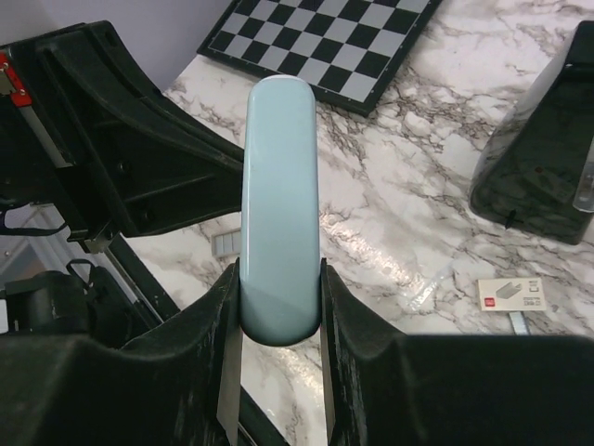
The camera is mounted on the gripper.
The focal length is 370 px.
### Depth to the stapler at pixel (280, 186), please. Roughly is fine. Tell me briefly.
It's roughly 142 millimeters from the lens.

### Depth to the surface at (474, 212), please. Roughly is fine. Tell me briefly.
It's roughly 386 millimeters from the lens.

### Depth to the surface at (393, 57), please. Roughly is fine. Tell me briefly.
It's roughly 456 millimeters from the lens.

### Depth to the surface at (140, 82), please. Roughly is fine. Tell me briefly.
It's roughly 184 millimeters from the lens.

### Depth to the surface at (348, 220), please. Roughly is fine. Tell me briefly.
It's roughly 429 millimeters from the lens.

